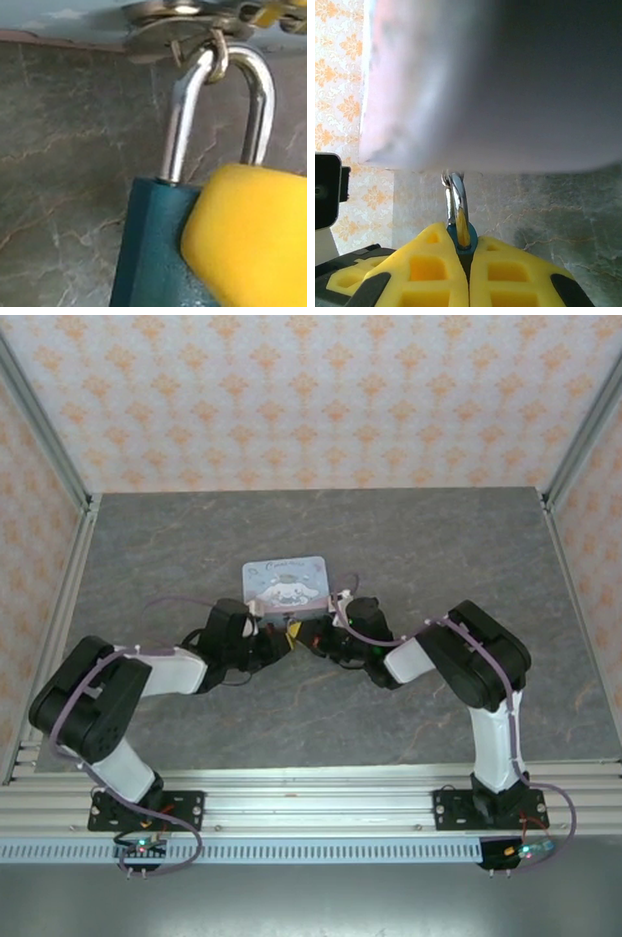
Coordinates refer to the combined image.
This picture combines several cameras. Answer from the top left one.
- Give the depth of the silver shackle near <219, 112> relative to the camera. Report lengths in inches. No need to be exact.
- 6 in
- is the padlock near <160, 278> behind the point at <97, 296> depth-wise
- no
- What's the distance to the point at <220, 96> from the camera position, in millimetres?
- 162 mm
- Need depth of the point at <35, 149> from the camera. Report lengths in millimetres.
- 116 mm
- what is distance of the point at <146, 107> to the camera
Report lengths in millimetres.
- 140 mm
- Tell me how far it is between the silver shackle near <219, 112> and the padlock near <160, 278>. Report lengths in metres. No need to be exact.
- 0.09 m
